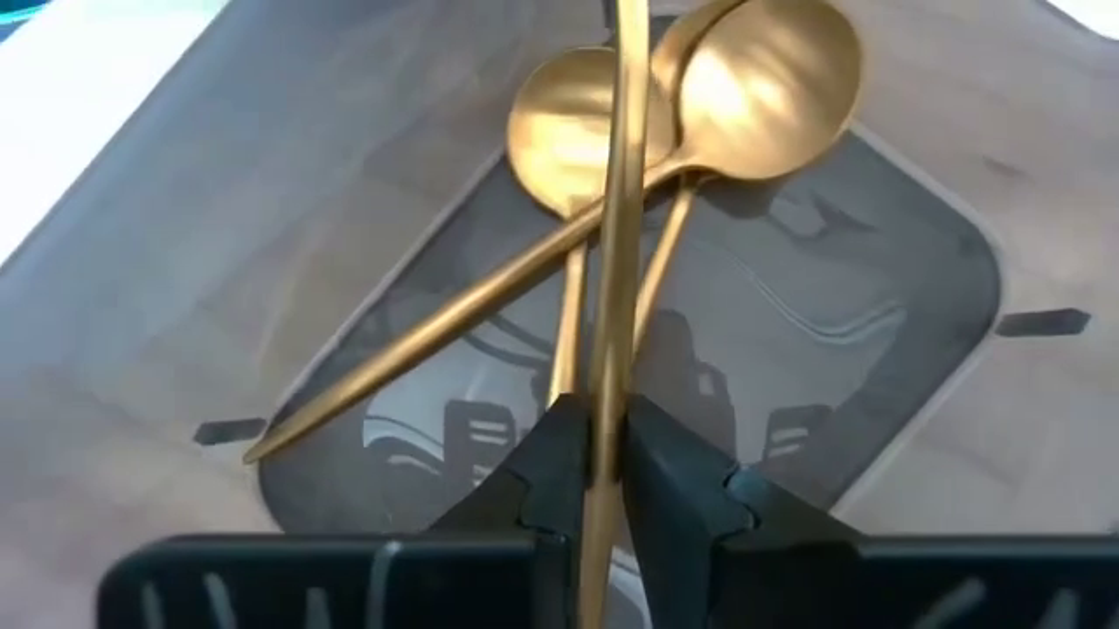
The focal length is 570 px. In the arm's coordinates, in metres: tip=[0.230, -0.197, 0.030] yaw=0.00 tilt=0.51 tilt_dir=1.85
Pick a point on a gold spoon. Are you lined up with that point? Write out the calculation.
Gold spoon: pixel (616, 208)
Where the gripper would land: (617, 409)
Gap right in the image ≈ 0.001 m
Gap up in the image ≈ 0.041 m
Image right, in the arm's axes = (cos(yaw), sin(yaw)) = (cos(0.00), sin(0.00)) = (1.000, 0.000)
Image up, in the arm's axes = (-sin(yaw), cos(yaw)) = (0.000, 1.000)
Move = gap right · image right + gap up · image up = 0.001 · (1.000, 0.000) + 0.041 · (0.000, 1.000) = (0.001, 0.041) m
Goal = tip + move = (0.230, -0.197) + (0.001, 0.041) = (0.231, -0.156) m
Distance to move = √(0.001² + 0.041²) = 0.041 m
Lined up (within 0.02 m)? 0.041 ≥ 0.02, so no
